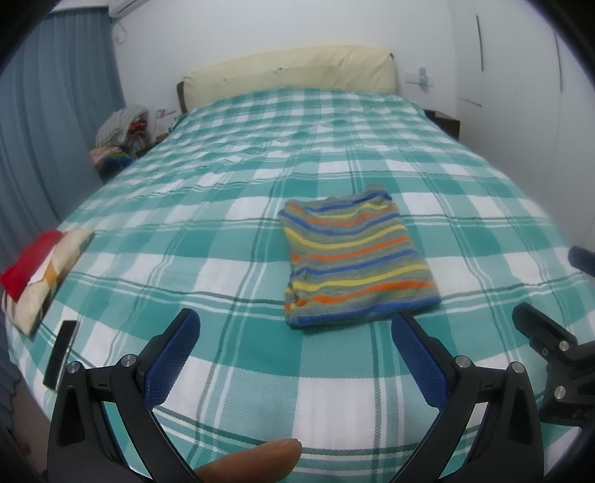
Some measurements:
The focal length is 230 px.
(1) Compute the depth of the bed at pixel x=231, y=260 in camera coordinates.
Solution: Roughly 34.9 centimetres.
(2) what depth is the spot at x=146, y=88 at
Solution: Roughly 144.3 centimetres.
(3) What depth does the camera see the spot at x=280, y=206 at?
Solution: Roughly 43.7 centimetres.
(4) Quick one: depth of the spot at x=198, y=432?
Solution: Roughly 15.7 centimetres.
